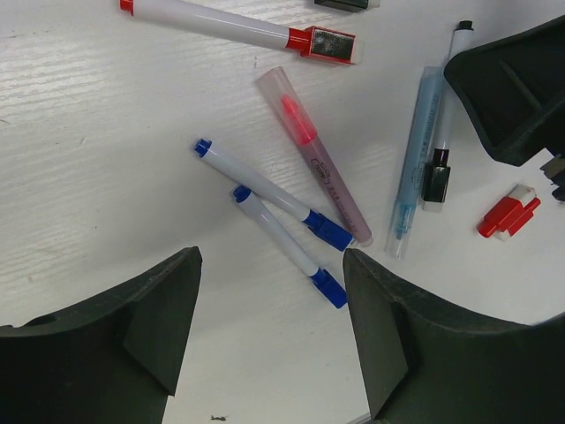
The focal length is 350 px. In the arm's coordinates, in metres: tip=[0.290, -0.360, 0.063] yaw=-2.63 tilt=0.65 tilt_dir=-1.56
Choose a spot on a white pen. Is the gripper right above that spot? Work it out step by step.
White pen: pixel (210, 154)
Spot straight below the gripper: (245, 220)
Error right in the picture: about -0.018 m
Error up in the picture: about 0.040 m
Picture right, in the arm's axes = (cos(yaw), sin(yaw)) = (cos(-2.63), sin(-2.63)) = (-0.872, -0.490)
Picture up, in the arm's axes = (-sin(yaw), cos(yaw)) = (0.490, -0.872)
Move = error right * picture right + error up * picture up = -0.018 * (-0.872, -0.490) + 0.040 * (0.490, -0.872) = (0.035, -0.026) m
Target = tip + move = (0.290, -0.360) + (0.035, -0.026) = (0.325, -0.386) m
Length of the move = sqrt(0.035^2 + (-0.026)^2) = 0.044 m
Lined up (within 0.02 m)? 0.044 >= 0.02, so no
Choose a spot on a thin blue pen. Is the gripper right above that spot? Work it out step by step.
Thin blue pen: pixel (433, 79)
Spot straight below the gripper: (245, 220)
Error right in the picture: about 0.113 m
Error up in the picture: about 0.075 m
Picture right, in the arm's axes = (cos(yaw), sin(yaw)) = (cos(-2.63), sin(-2.63)) = (-0.872, -0.490)
Picture up, in the arm's axes = (-sin(yaw), cos(yaw)) = (0.490, -0.872)
Move = error right * picture right + error up * picture up = 0.113 * (-0.872, -0.490) + 0.075 * (0.490, -0.872) = (-0.062, -0.121) m
Target = tip + move = (0.290, -0.360) + (-0.062, -0.121) = (0.228, -0.481) m
Length of the move = sqrt((-0.062)^2 + (-0.121)^2) = 0.136 m
Lined up (within 0.02 m)? 0.136 >= 0.02, so no
